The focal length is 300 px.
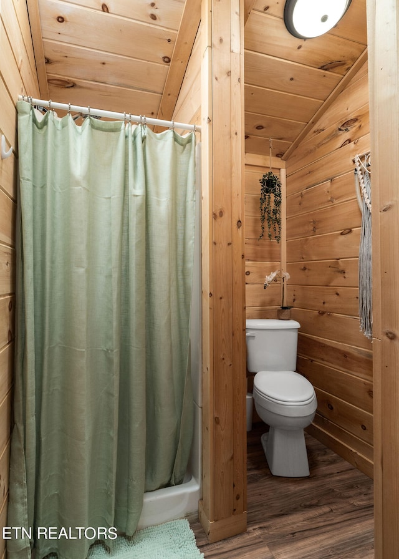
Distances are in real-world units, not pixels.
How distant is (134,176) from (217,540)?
5.46ft

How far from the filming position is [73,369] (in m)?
1.25

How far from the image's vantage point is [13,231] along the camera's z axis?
47.8 inches

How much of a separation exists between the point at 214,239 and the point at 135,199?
1.30ft

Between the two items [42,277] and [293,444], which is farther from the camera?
[293,444]

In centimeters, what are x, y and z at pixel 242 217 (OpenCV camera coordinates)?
(20, -29, 142)

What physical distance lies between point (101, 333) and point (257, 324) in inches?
46.7

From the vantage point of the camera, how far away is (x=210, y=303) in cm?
136

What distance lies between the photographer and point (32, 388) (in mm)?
1178

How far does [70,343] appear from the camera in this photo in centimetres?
127

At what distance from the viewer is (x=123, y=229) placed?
138cm

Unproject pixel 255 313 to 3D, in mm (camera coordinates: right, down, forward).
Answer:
(451, 275, 2439)

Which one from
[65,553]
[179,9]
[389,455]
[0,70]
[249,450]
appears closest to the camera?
[389,455]

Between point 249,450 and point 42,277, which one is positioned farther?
point 249,450

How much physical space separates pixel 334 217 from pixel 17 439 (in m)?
2.14

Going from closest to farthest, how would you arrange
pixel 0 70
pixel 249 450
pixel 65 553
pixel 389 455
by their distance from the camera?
pixel 389 455 < pixel 0 70 < pixel 65 553 < pixel 249 450

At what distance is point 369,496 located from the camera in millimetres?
1607

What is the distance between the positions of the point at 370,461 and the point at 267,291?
128 cm

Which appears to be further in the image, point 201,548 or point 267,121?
point 267,121

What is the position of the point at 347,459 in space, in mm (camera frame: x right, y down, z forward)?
(943, 1145, 1922)

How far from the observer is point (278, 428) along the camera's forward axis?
1.79 m

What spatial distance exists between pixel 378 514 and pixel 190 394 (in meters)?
0.98

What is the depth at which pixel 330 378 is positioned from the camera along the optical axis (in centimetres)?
210
